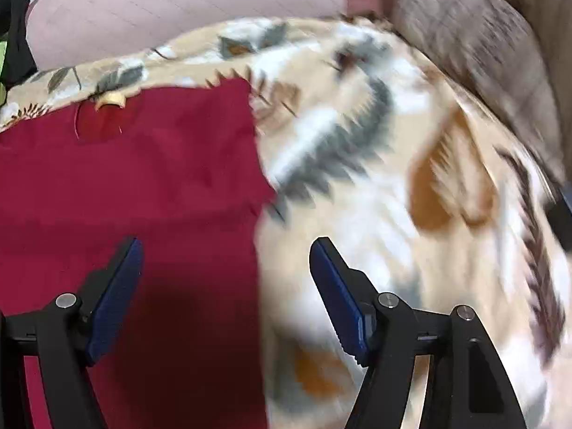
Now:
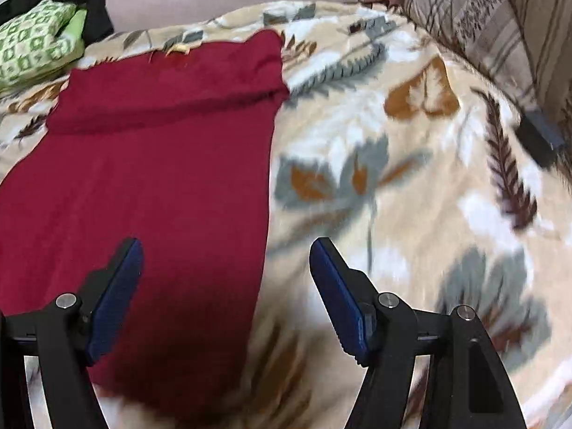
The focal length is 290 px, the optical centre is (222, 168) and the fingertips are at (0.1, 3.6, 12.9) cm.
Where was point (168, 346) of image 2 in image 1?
out of view
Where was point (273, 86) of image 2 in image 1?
[253, 199]
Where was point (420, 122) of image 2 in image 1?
[460, 240]
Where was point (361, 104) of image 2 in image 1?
[378, 205]
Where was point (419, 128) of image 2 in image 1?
[459, 252]
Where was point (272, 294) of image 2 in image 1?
out of view
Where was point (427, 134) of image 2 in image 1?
[471, 265]
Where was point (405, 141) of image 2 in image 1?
[443, 277]
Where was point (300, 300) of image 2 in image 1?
out of view
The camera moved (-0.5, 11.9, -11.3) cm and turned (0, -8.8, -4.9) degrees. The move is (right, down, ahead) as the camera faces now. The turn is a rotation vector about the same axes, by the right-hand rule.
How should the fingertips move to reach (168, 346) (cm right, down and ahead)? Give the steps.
In image 1: out of view, so can't triangulate
Depth by eye ≈ 15.5 cm
Right of the camera ≈ -3.4 cm
Down from the camera ≈ 11.2 cm
Offset = (right, down, depth) − fingertips = (-3.4, 11.2, 15.5) − (0.1, 3.6, 12.9) = (-3.5, 7.6, 2.6) cm
Between the fingers? no
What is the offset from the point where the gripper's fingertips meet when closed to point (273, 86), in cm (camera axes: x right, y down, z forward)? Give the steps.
In image 1: (253, 199)
Lens distortion: small
Without the rotation = (253, 199) rotated by (0, 8.8, 4.9) degrees = (296, 204)
Shift in y = 204 − 86 = 118 px
Pixels from centre = 204 − 168 = 36 px
Depth = (focal length × move down − pixels from centre × move ahead) / shift = (290 × 11.9 − 36 × (-11.3)) / 118 = (3451 − (-406.8)) / 118 = 3857.8 / 118 = 32.7 cm
Right of the camera ≈ 6.1 cm
Down from the camera ≈ -9.6 cm
Offset = (right, down, depth) − fingertips = (6.1, -9.6, 32.7) − (0.1, 3.6, 12.9) = (6.0, -13.2, 19.8) cm
Between the fingers? no
